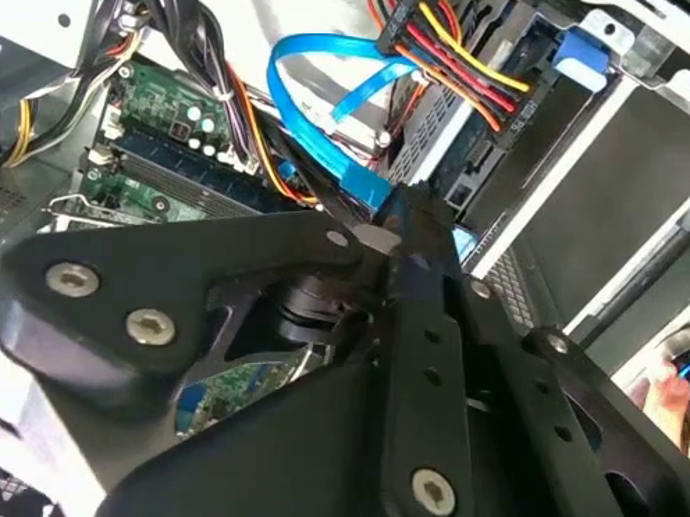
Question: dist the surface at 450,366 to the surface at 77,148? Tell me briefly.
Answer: Around 33.8 cm, point to point.

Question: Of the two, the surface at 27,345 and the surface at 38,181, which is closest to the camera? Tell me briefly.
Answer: The surface at 27,345 sits closer.

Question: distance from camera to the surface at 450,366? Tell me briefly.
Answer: 8.5 cm from the camera.

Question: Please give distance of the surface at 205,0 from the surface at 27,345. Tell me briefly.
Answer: Roughly 29.2 cm.

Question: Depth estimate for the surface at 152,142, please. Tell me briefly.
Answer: That's 32.5 cm.

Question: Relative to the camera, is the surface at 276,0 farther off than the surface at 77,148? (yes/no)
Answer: no

